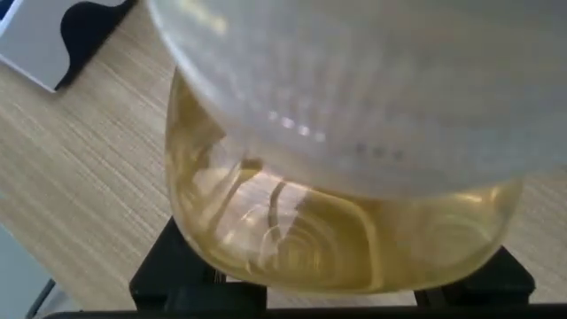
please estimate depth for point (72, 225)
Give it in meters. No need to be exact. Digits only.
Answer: 0.20
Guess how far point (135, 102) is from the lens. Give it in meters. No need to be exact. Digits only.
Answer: 0.23
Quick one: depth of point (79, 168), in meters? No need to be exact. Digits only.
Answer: 0.22
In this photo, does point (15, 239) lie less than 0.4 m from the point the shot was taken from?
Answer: yes
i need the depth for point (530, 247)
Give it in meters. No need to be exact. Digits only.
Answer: 0.18
